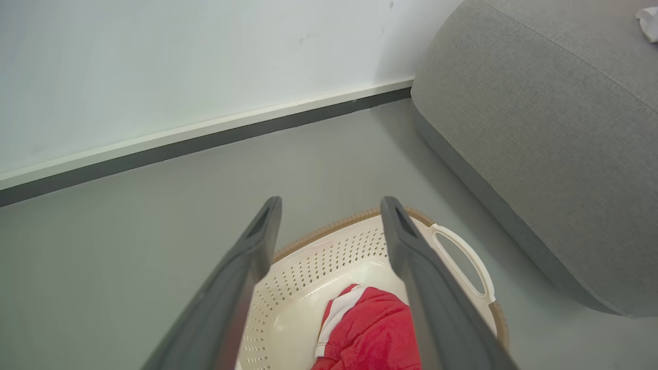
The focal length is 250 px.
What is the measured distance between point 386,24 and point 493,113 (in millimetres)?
295

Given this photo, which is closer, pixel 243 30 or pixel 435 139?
pixel 243 30

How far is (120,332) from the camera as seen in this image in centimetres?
35.5

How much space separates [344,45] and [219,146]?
0.350 metres

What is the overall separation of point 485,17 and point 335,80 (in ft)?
0.998

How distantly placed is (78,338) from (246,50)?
1.771 feet

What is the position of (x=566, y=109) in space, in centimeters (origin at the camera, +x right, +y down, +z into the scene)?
(31.4, -11.8, 31.8)

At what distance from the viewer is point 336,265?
0.424 meters

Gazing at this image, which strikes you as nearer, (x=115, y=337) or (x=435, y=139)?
(x=115, y=337)

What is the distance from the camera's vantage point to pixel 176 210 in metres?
0.470

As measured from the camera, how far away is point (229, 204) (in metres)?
0.489

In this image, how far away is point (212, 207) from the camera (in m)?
0.481

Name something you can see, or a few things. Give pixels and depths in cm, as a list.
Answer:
- basket (329,257): 38.7 cm
- dark baseboard (206,141): 53.9 cm

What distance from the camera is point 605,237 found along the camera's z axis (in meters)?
0.314

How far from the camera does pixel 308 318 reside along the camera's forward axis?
40.6 centimetres

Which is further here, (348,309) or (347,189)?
(347,189)

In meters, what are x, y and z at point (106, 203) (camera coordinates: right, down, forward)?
(-0.442, 0.013, 0.461)

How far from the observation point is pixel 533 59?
33.7 centimetres
